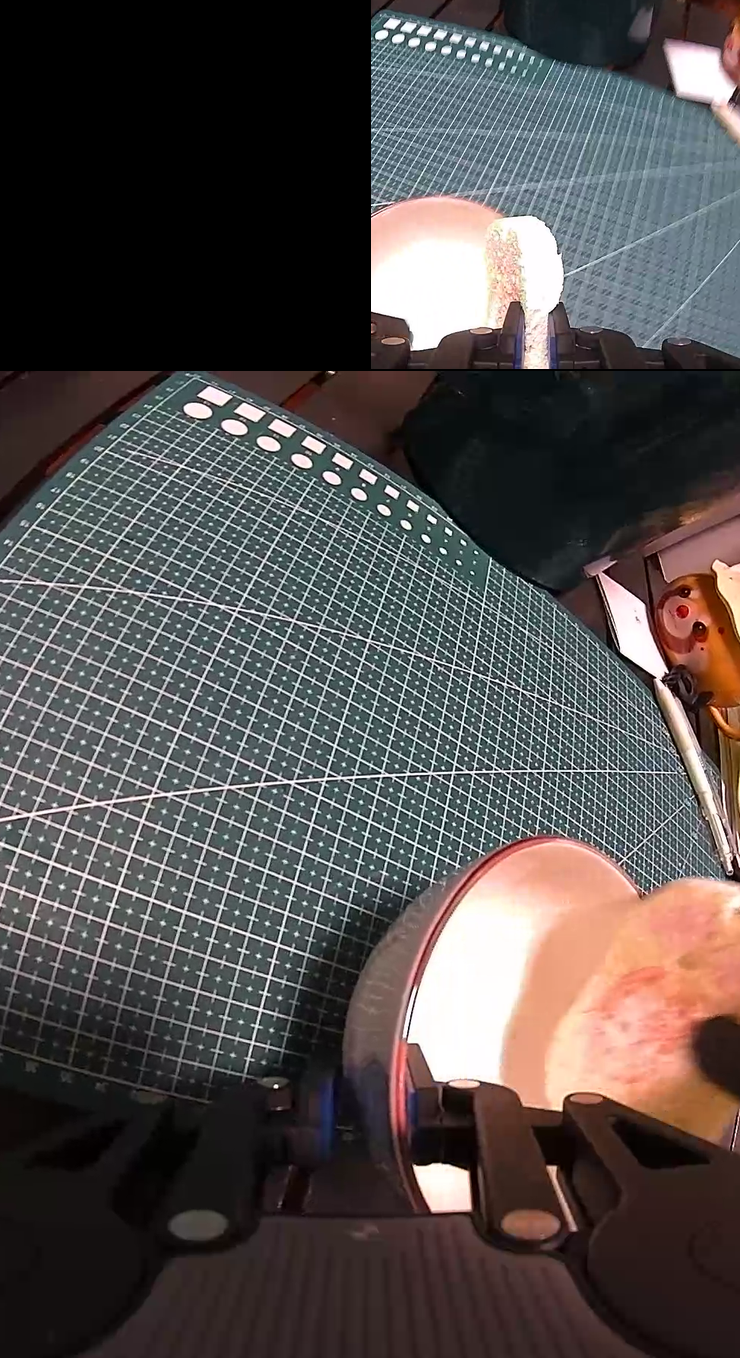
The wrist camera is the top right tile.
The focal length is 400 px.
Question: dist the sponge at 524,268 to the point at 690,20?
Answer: 41.1 centimetres

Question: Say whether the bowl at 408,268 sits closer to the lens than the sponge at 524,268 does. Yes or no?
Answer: no

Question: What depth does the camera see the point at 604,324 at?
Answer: 23.4 centimetres

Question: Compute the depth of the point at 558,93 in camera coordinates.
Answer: 32.5 centimetres

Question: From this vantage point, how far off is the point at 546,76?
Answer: 33.4 centimetres

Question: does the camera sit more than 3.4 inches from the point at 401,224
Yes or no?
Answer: yes

